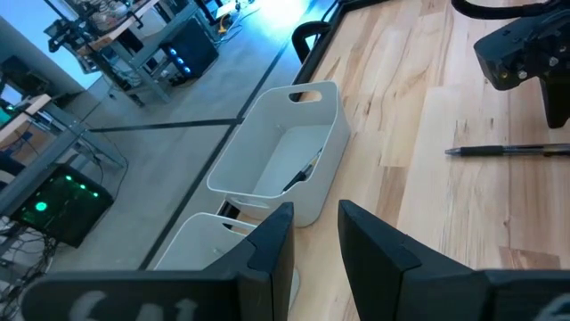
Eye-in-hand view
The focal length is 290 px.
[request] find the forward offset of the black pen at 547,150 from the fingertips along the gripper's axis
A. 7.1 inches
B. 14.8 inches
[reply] A. 7.1 inches
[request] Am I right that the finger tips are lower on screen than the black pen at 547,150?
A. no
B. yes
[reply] B. yes
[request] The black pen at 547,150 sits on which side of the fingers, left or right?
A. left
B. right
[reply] B. right
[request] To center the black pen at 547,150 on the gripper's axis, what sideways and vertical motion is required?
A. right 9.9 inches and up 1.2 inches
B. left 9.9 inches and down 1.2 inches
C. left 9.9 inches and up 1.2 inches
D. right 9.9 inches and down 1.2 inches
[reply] D. right 9.9 inches and down 1.2 inches
